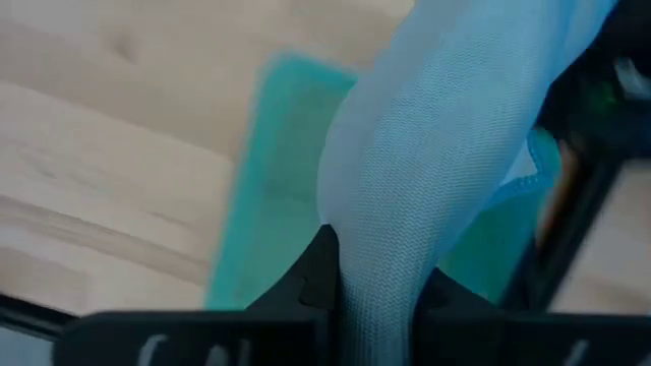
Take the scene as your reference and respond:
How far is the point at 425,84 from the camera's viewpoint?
0.289ft

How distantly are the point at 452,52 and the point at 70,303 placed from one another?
1.227ft

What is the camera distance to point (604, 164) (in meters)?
0.243

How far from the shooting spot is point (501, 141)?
0.084 metres

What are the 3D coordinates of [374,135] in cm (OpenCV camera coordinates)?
(1.3, -1.3, 9.0)

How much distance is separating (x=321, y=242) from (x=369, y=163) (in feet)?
0.080

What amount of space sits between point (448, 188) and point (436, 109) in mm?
21

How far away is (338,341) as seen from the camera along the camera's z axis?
0.260 ft

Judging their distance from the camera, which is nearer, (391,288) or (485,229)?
(391,288)

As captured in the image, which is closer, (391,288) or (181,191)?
(391,288)

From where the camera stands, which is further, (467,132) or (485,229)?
(485,229)

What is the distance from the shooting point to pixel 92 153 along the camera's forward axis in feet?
0.891

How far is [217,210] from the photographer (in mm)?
280

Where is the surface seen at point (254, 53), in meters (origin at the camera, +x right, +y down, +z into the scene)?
(-0.055, -0.101, 0.253)

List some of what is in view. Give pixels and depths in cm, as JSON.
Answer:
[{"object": "pale blue towel", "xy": [436, 143], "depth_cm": 8.2}]

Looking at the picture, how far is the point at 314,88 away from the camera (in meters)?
0.257

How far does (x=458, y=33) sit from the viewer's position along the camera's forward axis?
0.295ft

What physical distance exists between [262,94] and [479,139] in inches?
8.13
